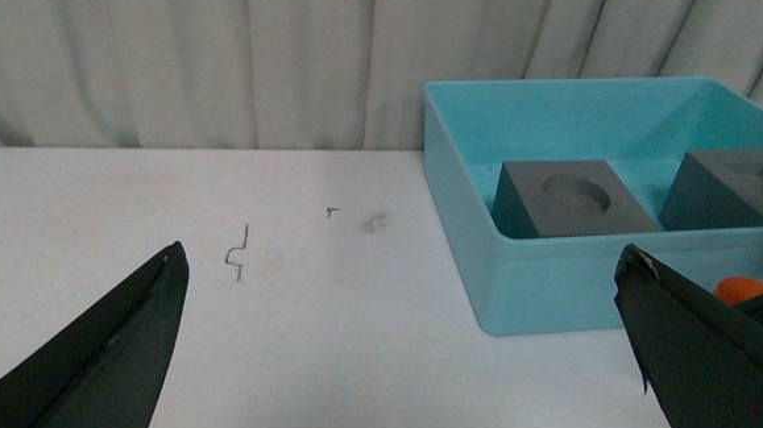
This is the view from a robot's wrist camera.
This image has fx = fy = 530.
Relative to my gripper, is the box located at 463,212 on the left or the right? right
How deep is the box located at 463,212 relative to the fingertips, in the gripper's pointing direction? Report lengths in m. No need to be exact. 0.25
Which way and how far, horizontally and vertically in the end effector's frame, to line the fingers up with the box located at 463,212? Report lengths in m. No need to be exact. 0.09 right and 0.19 down
